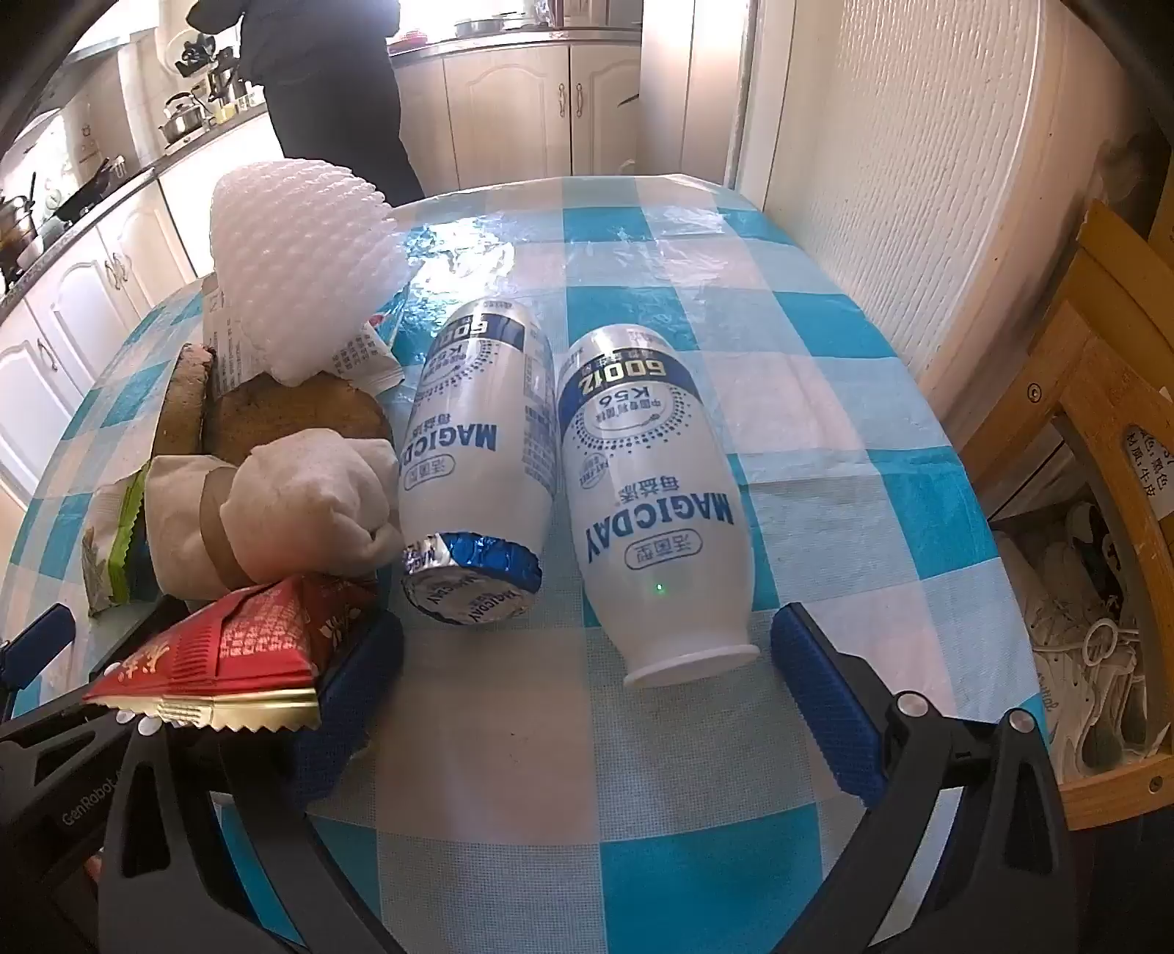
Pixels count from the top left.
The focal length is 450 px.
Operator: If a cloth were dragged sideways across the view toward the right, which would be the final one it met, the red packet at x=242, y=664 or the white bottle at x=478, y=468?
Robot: the white bottle
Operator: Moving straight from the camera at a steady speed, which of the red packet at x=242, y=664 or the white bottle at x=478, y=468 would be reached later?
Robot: the white bottle
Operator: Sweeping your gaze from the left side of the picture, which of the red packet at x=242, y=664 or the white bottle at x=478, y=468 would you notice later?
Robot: the white bottle
